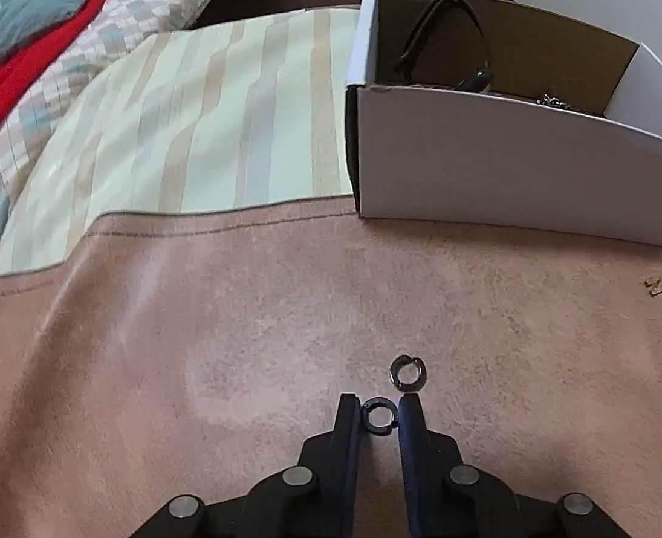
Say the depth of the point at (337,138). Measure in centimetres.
Around 19.4 centimetres.
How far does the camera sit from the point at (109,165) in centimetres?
Around 20.0 centimetres.
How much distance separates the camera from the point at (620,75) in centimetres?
Around 16.8 centimetres.
